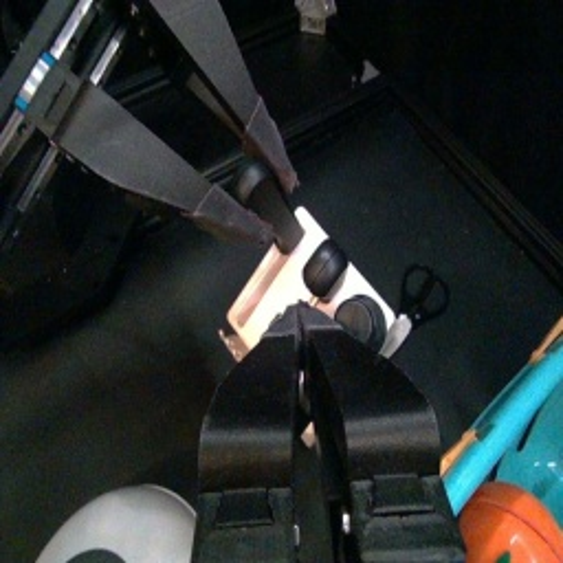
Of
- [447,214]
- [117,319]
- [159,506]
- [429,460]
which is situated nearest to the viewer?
[429,460]

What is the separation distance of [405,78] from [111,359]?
1.364 feet

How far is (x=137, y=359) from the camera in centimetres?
30.7

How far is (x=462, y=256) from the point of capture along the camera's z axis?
35.5cm

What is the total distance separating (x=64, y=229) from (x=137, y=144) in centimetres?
24.4

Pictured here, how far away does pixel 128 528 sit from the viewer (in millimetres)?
201

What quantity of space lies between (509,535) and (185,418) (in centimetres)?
23.0

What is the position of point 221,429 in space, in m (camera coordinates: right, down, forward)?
(-0.013, 0.024, 0.072)

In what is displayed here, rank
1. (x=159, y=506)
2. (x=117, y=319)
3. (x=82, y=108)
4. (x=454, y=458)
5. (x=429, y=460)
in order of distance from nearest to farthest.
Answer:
(x=429, y=460)
(x=82, y=108)
(x=454, y=458)
(x=159, y=506)
(x=117, y=319)

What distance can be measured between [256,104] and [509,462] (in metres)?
0.270

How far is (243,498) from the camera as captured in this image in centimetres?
7.0

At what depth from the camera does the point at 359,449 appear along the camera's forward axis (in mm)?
71

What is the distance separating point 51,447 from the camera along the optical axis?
10.81 inches

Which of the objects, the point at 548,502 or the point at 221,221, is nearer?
the point at 221,221

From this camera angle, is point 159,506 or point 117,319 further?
point 117,319

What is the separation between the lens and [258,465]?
70 mm

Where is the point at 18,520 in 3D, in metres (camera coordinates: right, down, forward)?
(-0.195, 0.133, 0.252)

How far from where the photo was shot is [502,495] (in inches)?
8.41

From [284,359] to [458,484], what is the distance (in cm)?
10.0

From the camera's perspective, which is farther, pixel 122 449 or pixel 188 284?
pixel 188 284

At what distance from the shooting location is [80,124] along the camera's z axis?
107mm

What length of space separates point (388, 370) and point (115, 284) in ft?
1.023

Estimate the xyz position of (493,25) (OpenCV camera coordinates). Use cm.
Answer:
(20.0, -18.2, 32.6)
